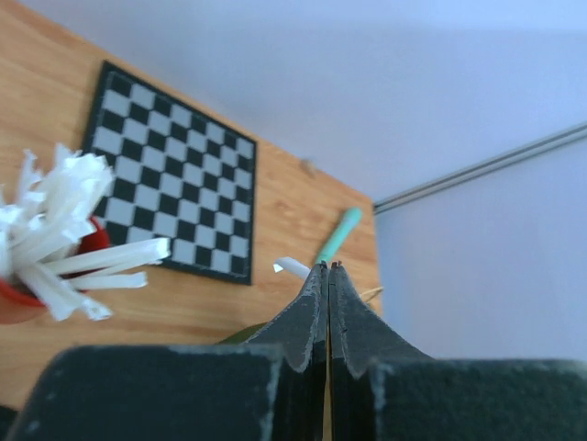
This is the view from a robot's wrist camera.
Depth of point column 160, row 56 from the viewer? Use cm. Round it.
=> That's 71 centimeters.
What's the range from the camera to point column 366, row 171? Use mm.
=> I'd say 1047 millimeters.
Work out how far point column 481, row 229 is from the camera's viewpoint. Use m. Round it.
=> Estimated at 0.97 meters.
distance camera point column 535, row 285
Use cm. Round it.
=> I'd estimate 84 centimeters.
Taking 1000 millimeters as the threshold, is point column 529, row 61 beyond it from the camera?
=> no
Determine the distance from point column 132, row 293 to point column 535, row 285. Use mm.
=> About 816 millimeters.
